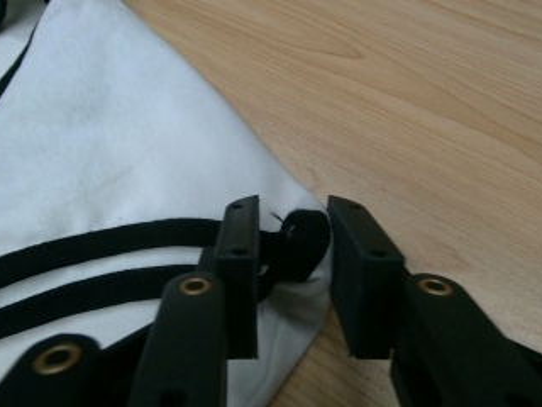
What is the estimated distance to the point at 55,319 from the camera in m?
0.083

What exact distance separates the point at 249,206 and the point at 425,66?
0.108 metres

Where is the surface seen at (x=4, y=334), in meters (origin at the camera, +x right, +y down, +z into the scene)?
(-0.061, 0.030, 0.081)

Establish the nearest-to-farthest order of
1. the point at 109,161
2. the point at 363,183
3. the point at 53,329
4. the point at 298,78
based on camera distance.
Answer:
the point at 53,329 < the point at 109,161 < the point at 363,183 < the point at 298,78

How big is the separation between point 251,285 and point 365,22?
0.143 meters

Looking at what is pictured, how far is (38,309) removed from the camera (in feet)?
0.268

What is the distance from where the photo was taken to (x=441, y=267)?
0.112 metres

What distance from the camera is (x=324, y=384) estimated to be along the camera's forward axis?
97mm

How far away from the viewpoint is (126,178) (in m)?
0.100

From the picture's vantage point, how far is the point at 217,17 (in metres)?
0.166

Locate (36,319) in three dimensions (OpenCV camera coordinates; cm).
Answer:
(-5.4, 2.7, 8.2)

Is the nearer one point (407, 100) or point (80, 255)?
point (80, 255)

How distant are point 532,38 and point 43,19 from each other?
202 mm

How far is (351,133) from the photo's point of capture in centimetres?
13.5

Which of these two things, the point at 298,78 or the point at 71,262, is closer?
the point at 71,262

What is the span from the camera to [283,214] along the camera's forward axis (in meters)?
0.096

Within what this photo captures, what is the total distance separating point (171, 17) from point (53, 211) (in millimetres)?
115
